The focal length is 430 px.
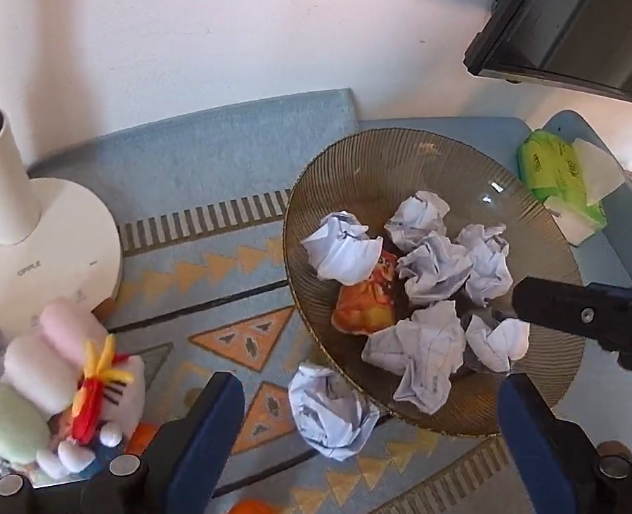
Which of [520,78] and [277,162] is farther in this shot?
[277,162]

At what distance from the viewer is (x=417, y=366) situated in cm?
29.2

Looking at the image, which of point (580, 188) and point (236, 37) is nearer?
point (236, 37)

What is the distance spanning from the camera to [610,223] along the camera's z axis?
0.498m

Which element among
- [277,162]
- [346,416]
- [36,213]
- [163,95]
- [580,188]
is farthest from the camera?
[580,188]

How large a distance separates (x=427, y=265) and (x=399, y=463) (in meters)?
0.155

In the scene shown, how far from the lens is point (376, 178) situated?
0.378 metres

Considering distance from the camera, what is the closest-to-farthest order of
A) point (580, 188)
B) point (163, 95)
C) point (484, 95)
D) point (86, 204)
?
1. point (86, 204)
2. point (163, 95)
3. point (580, 188)
4. point (484, 95)

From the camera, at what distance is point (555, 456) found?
0.072 metres

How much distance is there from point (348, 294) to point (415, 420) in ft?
0.369

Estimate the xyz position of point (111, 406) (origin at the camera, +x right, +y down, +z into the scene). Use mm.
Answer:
(-114, 80, 209)

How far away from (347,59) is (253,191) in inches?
6.03

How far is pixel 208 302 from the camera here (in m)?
0.317

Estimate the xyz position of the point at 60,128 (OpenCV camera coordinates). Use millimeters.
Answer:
(-217, -107, 305)

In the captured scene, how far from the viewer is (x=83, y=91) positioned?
0.288 metres

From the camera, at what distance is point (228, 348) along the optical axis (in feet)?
0.995

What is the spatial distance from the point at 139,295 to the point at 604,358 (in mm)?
473

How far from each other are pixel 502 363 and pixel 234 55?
328 mm

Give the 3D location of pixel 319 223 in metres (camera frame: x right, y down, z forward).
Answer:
(0.002, -0.025, 0.326)

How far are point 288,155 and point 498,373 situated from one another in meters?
0.273

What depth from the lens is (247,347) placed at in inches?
12.14

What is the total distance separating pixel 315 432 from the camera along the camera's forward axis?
271 mm

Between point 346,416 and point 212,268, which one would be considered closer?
point 346,416
